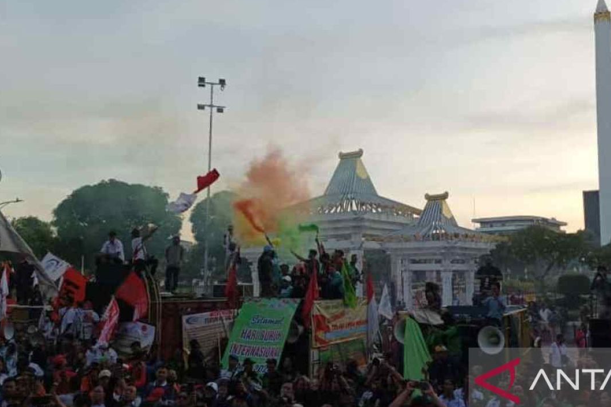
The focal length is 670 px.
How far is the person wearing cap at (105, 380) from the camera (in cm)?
904.3
